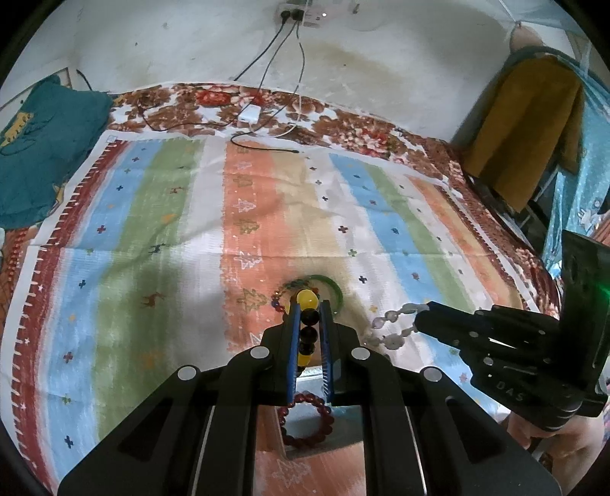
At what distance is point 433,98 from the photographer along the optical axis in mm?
915

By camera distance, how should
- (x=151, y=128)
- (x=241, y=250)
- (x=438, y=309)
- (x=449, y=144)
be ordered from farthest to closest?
(x=449, y=144) > (x=151, y=128) > (x=241, y=250) > (x=438, y=309)

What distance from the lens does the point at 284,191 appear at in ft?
1.636

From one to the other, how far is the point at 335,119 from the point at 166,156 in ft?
2.169

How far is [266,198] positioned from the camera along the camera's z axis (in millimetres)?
465

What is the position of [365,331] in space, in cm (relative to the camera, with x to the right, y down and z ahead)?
(8.5, 12.0, 33.3)

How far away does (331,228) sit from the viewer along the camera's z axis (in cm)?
45.7

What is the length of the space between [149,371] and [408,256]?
19.90 inches

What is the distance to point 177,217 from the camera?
0.356 metres

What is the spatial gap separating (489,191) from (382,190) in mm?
915

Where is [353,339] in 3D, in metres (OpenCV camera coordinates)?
(0.018, 0.035, 0.089)

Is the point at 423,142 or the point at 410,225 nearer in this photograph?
the point at 410,225

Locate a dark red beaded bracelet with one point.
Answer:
[305, 419]

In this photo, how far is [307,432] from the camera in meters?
0.213

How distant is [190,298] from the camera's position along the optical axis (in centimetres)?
27.9

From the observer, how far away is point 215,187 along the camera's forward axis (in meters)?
0.434

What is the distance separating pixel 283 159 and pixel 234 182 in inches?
7.16

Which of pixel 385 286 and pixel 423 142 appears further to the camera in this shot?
pixel 423 142
